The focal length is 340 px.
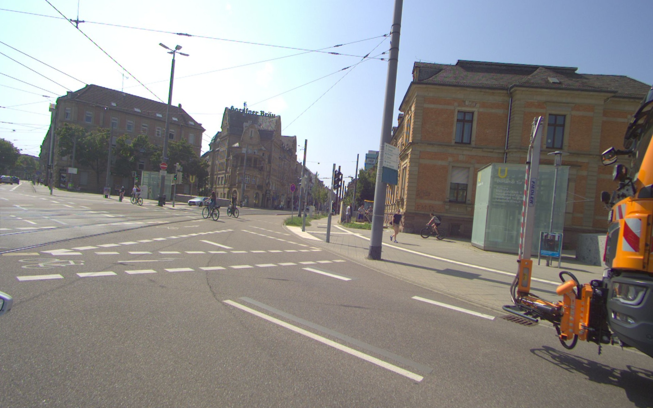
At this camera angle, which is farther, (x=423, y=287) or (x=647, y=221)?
(x=423, y=287)

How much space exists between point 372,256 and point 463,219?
53.0 feet

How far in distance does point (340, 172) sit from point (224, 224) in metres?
7.60

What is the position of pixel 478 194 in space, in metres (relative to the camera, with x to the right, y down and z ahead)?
(11.07, -1.33, 24.66)

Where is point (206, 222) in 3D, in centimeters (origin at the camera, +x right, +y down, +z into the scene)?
(-663, 50, 1833)

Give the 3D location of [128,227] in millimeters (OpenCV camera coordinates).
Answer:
(-7171, 494, 12082)

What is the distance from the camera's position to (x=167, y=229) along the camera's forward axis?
42.0ft

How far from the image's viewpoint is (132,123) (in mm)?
65960

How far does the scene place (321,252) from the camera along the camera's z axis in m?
12.0

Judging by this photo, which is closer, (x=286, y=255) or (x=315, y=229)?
(x=286, y=255)

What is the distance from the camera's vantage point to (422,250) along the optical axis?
46.7 feet

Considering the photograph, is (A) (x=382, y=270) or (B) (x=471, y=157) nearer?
(A) (x=382, y=270)

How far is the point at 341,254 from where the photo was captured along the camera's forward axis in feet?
38.6

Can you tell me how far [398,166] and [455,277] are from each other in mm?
4281

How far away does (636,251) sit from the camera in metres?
2.95

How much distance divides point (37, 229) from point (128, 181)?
6528 cm

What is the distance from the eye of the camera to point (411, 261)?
11.4 meters

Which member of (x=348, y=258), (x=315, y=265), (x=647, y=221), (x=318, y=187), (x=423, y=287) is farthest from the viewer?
(x=318, y=187)

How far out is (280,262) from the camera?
888 cm

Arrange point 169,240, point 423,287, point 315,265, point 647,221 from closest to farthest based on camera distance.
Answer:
point 647,221, point 423,287, point 315,265, point 169,240

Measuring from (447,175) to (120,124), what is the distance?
211 ft

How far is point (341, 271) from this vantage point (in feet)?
28.0

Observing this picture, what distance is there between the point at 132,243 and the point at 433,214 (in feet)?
60.6
